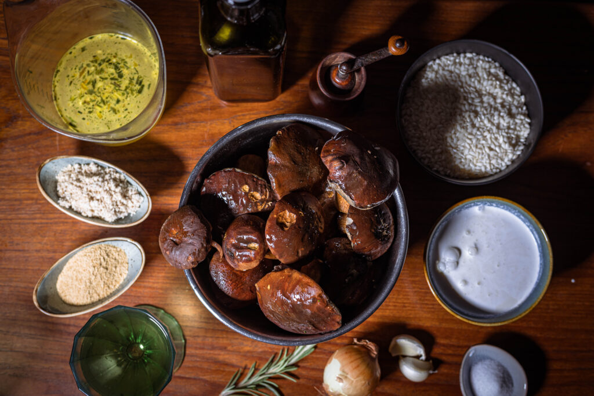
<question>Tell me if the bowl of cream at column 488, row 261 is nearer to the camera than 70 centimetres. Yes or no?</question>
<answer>yes</answer>
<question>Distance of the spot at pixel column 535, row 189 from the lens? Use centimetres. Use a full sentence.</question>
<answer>The image puts the spot at pixel column 535, row 189 at a depth of 55.2 centimetres.</answer>
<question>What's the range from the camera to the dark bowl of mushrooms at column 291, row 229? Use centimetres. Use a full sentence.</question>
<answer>The camera sees the dark bowl of mushrooms at column 291, row 229 at a depth of 40.6 centimetres.</answer>
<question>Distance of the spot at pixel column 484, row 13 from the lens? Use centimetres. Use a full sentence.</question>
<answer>The camera is separated from the spot at pixel column 484, row 13 by 55.6 centimetres.</answer>
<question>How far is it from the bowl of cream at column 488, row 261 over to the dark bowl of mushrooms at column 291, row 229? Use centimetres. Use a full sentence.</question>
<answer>The straight-line distance between the bowl of cream at column 488, row 261 and the dark bowl of mushrooms at column 291, row 229 is 24.9 centimetres.</answer>
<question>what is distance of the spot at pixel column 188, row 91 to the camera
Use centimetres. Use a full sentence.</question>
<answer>Measured from the camera, the spot at pixel column 188, row 91 is 54.2 centimetres away.</answer>
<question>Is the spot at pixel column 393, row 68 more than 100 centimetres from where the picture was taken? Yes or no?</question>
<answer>no</answer>
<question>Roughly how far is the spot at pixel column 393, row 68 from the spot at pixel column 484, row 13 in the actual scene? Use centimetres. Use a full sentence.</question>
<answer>The spot at pixel column 393, row 68 and the spot at pixel column 484, row 13 are 12.2 centimetres apart.</answer>
